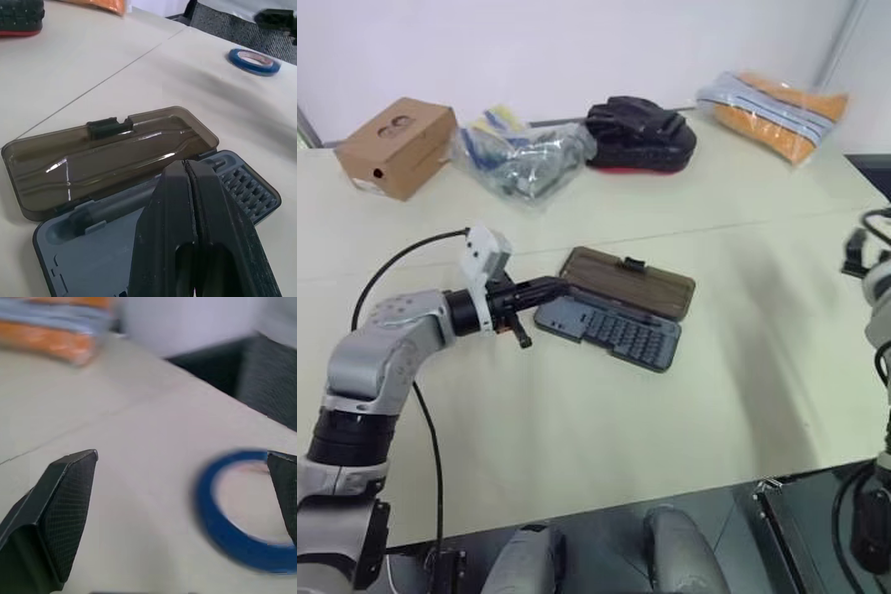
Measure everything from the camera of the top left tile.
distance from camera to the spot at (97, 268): 0.157 m
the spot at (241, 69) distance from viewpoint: 0.521 m
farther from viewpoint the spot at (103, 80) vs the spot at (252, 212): the spot at (103, 80)
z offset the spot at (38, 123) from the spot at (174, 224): 0.202 m
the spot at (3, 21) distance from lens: 0.356 m
